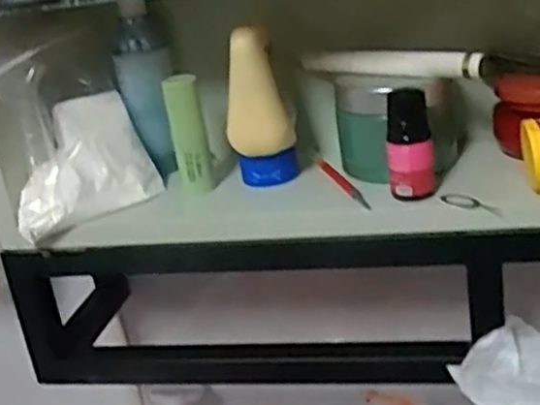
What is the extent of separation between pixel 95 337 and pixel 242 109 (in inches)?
8.73

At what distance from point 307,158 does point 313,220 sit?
8.8cm

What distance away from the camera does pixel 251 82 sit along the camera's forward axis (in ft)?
1.40

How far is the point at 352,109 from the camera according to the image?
0.43 metres

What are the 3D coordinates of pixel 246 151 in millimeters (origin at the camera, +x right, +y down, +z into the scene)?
(-14, -31, 445)

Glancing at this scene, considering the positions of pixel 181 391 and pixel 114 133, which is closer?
pixel 114 133

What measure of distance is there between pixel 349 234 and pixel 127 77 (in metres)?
0.19

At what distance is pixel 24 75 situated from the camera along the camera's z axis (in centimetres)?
44.0

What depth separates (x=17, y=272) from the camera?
18.69 inches

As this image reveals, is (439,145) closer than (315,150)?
Yes

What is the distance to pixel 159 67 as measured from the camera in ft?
1.59

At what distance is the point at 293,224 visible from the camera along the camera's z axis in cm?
42.0

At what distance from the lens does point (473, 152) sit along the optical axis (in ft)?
1.49

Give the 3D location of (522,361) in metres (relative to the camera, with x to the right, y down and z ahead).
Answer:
(0.142, 0.090, 0.414)

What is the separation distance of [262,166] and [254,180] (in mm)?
10

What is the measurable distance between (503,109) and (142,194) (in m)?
0.23

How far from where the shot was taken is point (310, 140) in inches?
19.65

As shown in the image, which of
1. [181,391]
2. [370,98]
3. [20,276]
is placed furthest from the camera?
[181,391]

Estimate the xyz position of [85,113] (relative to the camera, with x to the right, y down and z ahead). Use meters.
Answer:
(-0.116, -0.056, 0.467)

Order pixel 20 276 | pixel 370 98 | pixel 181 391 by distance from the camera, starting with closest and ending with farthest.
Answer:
1. pixel 370 98
2. pixel 20 276
3. pixel 181 391

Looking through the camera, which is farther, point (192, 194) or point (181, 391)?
point (181, 391)

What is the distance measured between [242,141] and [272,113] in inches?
0.97

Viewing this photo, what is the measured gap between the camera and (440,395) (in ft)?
2.01
